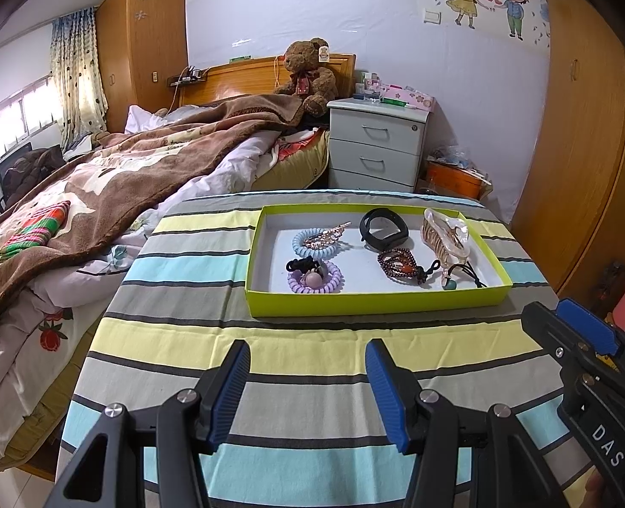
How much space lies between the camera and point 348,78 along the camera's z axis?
1166 mm

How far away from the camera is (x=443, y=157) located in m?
1.182

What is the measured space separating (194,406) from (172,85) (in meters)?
2.348

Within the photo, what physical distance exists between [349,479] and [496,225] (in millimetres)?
442

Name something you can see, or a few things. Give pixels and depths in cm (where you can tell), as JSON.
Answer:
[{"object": "purple spiral tie", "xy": [314, 279]}, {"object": "brown blanket", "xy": [97, 188], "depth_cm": 63.7}, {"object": "white nightstand", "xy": [376, 148], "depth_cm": 98.9}, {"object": "brown bead bracelet", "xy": [397, 261]}, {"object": "black wristband", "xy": [385, 227], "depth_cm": 34.6}, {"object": "light blue spiral hair tie", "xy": [303, 250]}]

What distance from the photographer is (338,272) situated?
0.265 m

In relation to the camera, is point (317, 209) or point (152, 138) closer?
point (317, 209)

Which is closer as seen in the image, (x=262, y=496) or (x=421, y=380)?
(x=262, y=496)

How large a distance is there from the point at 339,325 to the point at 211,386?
0.165 m

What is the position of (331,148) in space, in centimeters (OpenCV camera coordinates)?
(8.3, -45.6, 107.1)

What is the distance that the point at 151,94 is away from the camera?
1476mm

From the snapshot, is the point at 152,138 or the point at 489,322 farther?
the point at 152,138

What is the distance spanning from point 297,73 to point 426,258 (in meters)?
1.195

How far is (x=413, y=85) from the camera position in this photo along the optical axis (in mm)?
1113

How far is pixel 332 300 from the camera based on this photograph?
21.6cm

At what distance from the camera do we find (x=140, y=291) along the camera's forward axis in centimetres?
25.2

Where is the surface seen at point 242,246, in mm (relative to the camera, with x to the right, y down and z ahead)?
(-86, -10, 313)

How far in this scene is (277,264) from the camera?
285 millimetres
